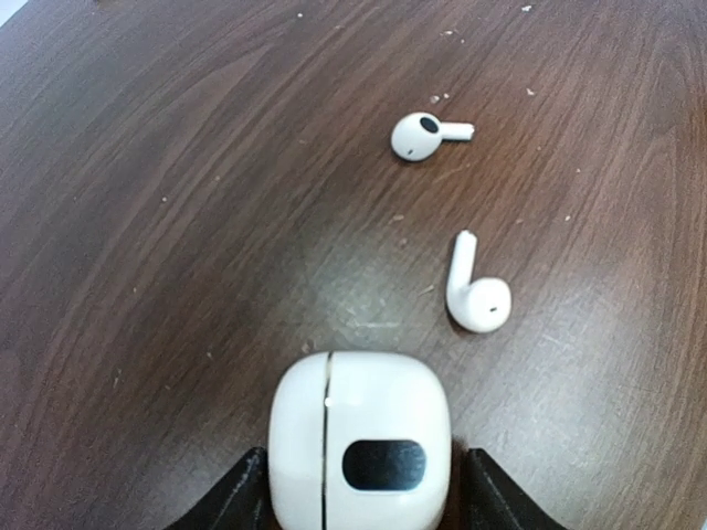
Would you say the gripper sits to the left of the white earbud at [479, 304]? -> yes
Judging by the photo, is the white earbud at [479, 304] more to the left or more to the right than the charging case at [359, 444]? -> right
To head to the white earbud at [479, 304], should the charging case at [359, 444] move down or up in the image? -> up
